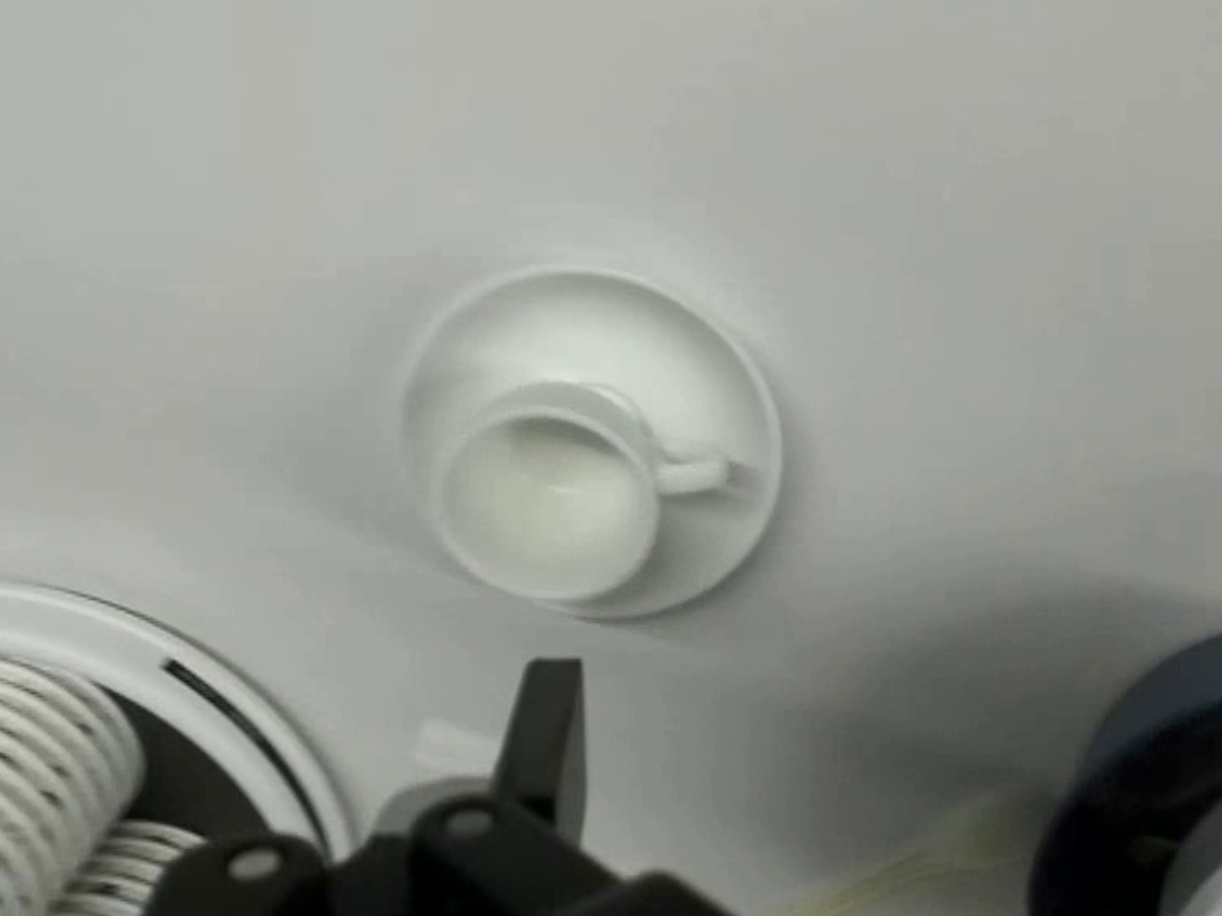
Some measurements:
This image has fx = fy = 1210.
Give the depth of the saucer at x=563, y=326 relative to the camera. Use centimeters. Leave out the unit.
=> 37.2
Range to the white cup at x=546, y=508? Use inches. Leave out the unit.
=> 14.7
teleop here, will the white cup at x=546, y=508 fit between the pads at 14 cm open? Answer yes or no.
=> Yes
